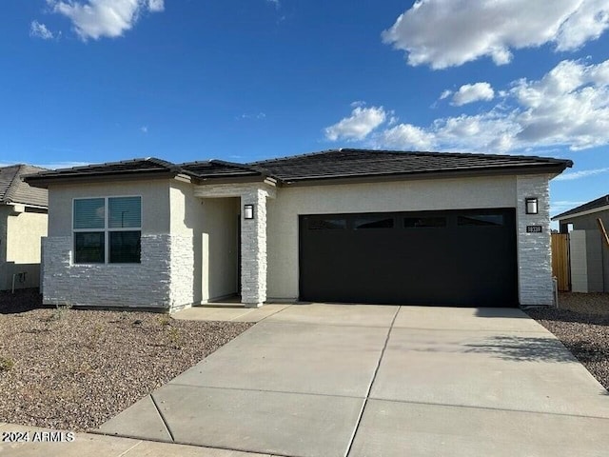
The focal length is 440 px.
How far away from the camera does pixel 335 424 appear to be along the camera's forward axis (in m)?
4.22

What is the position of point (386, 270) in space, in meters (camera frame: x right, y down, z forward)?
(2.16, 1.11, 11.56)

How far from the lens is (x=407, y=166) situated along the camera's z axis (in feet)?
37.8

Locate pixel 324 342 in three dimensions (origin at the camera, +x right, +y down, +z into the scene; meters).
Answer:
(0.34, 1.91, 7.39)

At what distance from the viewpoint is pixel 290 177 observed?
12.2m

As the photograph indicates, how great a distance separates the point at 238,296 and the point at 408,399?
8748 millimetres

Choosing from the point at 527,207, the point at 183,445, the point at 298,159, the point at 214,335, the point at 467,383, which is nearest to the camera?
the point at 183,445

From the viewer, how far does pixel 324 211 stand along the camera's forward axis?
11984mm

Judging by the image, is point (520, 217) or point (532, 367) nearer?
point (532, 367)

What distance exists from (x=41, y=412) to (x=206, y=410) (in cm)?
168

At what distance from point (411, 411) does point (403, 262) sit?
718cm

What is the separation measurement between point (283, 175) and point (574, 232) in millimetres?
9313

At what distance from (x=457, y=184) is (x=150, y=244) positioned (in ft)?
24.9

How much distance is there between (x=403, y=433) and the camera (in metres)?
4.00

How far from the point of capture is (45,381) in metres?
5.43

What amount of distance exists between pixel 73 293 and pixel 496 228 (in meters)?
10.5

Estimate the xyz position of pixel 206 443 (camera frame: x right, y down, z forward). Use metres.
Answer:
(-0.87, 1.90, 3.91)

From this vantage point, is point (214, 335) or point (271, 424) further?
point (214, 335)

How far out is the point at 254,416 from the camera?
445cm

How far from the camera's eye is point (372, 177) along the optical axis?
11352 millimetres

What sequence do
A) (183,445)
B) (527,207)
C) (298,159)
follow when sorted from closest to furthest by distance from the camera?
(183,445), (527,207), (298,159)

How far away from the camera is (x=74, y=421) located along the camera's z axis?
4348mm
